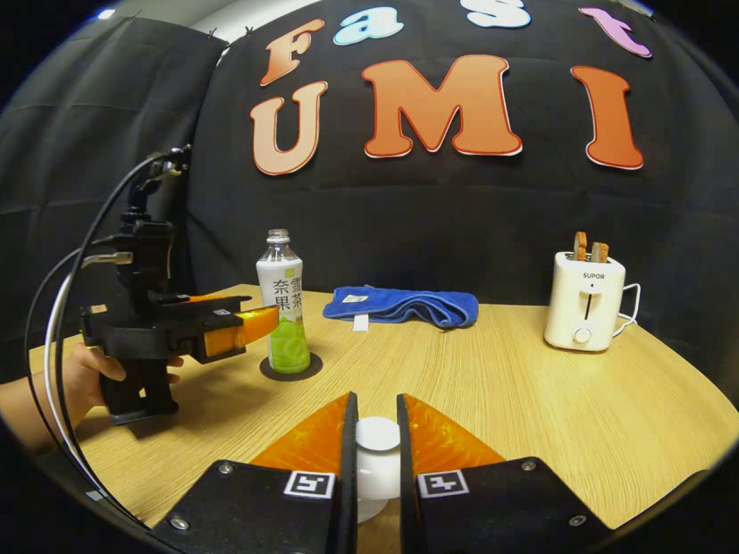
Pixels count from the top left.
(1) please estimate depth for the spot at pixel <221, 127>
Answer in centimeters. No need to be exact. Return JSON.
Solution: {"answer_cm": 76}
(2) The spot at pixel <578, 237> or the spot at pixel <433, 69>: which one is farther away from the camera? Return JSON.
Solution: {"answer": "spot at pixel <433, 69>"}
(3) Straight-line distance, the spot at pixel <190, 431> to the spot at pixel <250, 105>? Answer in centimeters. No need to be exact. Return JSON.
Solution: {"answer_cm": 96}
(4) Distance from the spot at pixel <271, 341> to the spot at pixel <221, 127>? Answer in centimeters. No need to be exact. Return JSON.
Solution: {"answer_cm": 89}
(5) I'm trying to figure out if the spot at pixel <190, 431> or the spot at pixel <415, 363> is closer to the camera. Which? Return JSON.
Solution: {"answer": "spot at pixel <190, 431>"}
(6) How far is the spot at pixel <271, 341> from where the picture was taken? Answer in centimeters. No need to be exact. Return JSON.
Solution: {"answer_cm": 35}
